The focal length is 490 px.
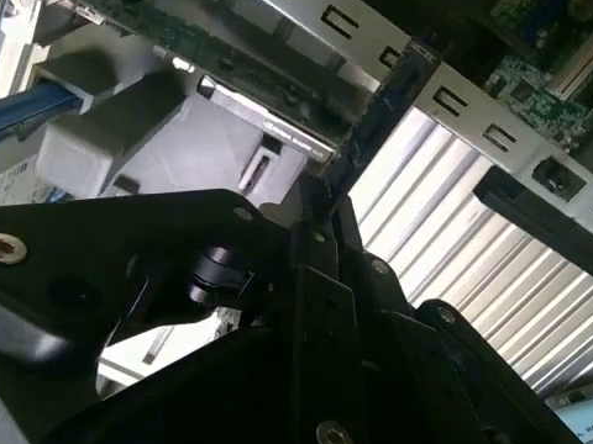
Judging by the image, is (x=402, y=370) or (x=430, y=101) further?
(x=430, y=101)

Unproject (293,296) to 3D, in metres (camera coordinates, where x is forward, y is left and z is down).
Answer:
(0.090, 0.001, 0.014)

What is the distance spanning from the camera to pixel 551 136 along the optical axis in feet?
1.059

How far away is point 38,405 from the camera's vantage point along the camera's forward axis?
2.51 inches

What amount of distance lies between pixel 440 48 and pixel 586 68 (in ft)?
0.692

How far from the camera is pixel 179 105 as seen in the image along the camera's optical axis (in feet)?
1.030

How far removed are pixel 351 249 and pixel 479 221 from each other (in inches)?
10.54

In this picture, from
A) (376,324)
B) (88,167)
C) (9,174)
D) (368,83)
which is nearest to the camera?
(376,324)

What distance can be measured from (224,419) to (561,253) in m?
0.204

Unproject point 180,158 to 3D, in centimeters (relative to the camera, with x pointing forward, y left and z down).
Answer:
(34.5, 8.1, -4.5)

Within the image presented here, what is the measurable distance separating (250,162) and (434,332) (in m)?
0.261

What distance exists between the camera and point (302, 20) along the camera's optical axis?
0.149m

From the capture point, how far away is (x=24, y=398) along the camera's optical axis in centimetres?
6.4

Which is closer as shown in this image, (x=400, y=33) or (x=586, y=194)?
(x=400, y=33)

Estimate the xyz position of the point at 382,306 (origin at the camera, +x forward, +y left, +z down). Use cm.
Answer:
(10.7, -1.9, 1.9)

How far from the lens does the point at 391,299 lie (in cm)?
11.2

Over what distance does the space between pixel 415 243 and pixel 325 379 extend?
1.045 ft

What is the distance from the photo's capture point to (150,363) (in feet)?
1.473

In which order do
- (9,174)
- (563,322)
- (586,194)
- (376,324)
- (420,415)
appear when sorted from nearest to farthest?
(420,415)
(376,324)
(586,194)
(9,174)
(563,322)

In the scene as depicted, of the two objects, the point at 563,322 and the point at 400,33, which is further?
the point at 563,322

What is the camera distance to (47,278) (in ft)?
0.235

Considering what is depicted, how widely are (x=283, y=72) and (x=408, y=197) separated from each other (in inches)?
5.09

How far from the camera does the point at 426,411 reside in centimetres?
7.4
